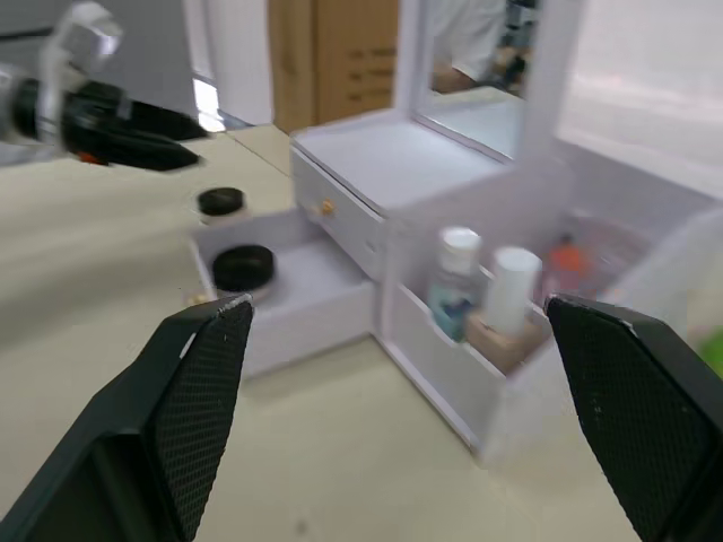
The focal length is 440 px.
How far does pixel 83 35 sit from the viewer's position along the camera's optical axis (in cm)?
32.3

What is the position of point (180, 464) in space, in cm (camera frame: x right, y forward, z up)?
(-2.7, 6.5, -2.9)

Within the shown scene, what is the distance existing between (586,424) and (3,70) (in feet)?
1.410

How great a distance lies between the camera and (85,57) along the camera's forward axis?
13.15 inches

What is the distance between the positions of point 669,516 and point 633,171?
298mm

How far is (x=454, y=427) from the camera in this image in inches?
10.56

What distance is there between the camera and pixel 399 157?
1.122 ft

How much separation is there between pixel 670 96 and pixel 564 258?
0.457 metres

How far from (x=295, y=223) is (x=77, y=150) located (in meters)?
0.181

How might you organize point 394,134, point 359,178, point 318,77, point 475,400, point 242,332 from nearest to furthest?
point 242,332 → point 475,400 → point 359,178 → point 394,134 → point 318,77

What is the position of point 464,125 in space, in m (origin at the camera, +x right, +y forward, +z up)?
(0.081, 0.363, 0.114)

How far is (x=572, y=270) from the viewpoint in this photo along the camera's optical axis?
0.344m

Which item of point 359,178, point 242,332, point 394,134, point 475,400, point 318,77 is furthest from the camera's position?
point 318,77

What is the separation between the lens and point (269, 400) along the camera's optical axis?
0.298 meters

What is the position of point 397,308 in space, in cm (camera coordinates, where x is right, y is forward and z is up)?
(2.2, 30.6, -3.0)

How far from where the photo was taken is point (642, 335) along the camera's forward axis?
0.072 m

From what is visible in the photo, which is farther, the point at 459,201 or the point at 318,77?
the point at 318,77

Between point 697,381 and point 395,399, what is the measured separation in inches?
9.78

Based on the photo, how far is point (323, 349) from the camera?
32.4 centimetres

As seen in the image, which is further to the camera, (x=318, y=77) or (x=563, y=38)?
(x=318, y=77)

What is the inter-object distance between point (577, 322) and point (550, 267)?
277 mm

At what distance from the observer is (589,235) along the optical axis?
344 mm
